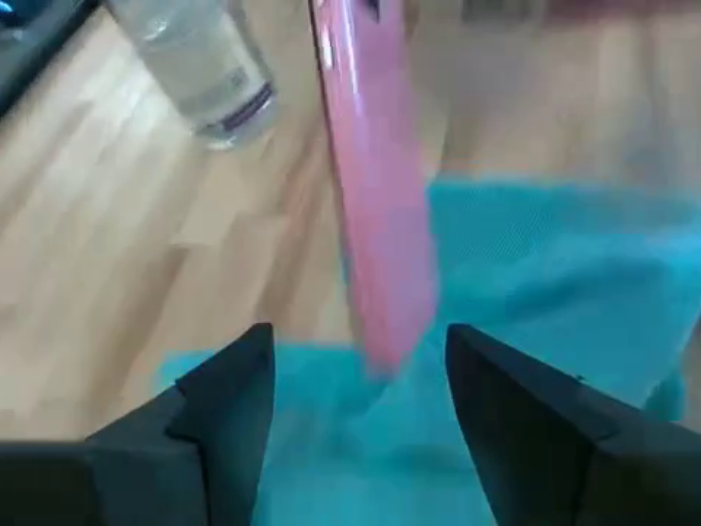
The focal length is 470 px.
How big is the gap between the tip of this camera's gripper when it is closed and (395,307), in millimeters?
22

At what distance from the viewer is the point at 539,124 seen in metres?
0.308

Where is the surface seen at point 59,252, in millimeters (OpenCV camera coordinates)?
(-228, -9, 355)

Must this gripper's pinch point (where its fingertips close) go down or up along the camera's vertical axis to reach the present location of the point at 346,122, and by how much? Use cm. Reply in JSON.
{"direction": "up", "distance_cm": 5.5}

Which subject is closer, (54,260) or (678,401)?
(678,401)

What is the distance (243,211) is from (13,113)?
37.3cm

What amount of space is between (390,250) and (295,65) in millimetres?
339

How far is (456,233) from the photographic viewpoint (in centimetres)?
26.5

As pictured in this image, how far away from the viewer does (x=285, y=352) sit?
255mm

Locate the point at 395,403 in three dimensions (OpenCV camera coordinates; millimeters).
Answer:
(21, 68, 228)

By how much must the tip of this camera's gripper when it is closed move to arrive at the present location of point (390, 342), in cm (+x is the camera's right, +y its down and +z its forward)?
(0.7, 0.1, 1.7)

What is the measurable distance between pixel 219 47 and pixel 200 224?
11.9 centimetres

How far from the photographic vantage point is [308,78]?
399 millimetres

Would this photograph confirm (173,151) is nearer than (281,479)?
No

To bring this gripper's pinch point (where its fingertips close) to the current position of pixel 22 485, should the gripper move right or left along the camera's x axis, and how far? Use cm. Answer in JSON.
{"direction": "left", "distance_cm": 2.8}

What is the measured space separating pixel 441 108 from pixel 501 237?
127 millimetres

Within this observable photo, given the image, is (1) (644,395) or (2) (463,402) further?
(1) (644,395)

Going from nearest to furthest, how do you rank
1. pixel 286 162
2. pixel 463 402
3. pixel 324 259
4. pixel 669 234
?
pixel 463 402 → pixel 669 234 → pixel 324 259 → pixel 286 162

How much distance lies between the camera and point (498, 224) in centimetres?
26.0

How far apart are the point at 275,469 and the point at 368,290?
14.2 cm

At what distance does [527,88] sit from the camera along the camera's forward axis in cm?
32.8

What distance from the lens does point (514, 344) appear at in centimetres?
23.1

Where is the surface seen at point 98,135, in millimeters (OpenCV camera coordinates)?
(-240, -122, 435)

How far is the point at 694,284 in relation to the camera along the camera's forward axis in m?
0.221

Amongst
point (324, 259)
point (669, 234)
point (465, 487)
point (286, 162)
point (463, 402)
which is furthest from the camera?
point (286, 162)

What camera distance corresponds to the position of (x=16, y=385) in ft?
0.958
